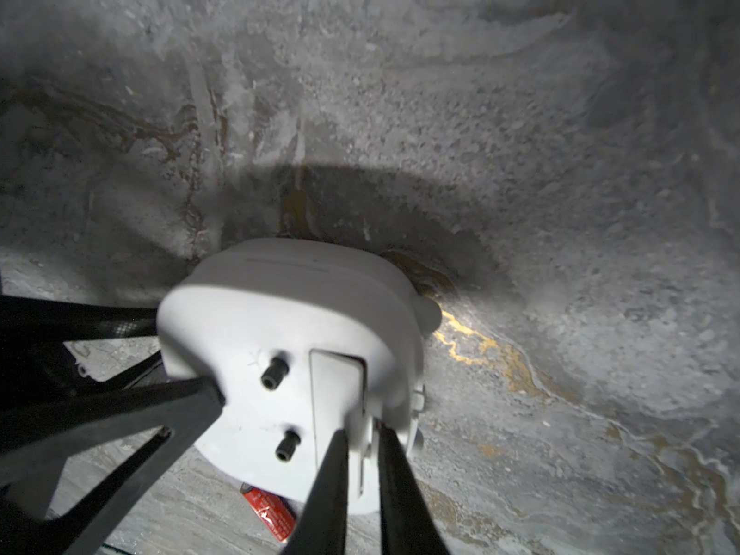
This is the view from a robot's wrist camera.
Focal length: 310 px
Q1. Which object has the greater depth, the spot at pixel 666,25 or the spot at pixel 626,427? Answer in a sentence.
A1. The spot at pixel 626,427 is farther.

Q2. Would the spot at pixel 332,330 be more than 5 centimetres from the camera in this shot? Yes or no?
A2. yes

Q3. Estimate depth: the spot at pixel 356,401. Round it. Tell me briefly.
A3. Depth: 9 centimetres.

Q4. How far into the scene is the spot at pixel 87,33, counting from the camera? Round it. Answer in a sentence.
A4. I'd say 11 centimetres.

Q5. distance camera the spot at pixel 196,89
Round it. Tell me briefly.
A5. About 11 centimetres from the camera.

